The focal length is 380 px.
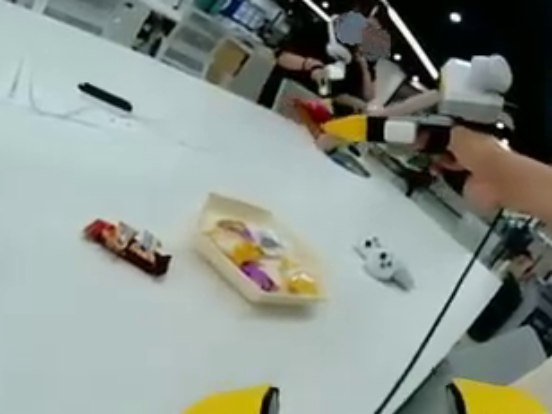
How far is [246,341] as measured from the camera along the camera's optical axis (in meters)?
0.38

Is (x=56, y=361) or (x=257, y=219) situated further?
(x=257, y=219)

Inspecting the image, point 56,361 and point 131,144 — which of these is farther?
point 131,144

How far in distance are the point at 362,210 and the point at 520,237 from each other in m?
4.12

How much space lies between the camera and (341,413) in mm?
349

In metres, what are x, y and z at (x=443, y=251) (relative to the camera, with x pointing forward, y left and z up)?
(1.342, -0.633, -0.174)

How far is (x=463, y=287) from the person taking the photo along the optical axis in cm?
106.0

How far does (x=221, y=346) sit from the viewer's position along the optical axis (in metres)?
0.35

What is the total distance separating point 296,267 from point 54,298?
0.34 metres

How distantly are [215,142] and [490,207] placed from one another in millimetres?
632

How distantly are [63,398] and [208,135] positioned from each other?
708 mm

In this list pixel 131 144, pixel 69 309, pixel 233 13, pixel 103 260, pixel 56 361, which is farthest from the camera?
pixel 233 13

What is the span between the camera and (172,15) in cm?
276.1

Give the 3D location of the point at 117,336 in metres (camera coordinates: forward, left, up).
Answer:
(0.286, 0.137, -0.104)

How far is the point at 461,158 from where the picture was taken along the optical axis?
0.33 meters

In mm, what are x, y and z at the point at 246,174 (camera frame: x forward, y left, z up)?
(793, 63, 67)

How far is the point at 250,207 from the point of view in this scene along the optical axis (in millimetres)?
582

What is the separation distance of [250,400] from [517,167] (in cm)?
33.1

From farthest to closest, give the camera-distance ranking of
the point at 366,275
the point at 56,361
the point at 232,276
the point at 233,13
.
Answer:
1. the point at 233,13
2. the point at 366,275
3. the point at 232,276
4. the point at 56,361

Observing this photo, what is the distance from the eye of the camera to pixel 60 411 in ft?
0.65

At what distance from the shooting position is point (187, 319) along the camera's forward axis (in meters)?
0.35

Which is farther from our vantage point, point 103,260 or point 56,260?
point 103,260

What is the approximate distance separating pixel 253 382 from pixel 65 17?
6.134ft
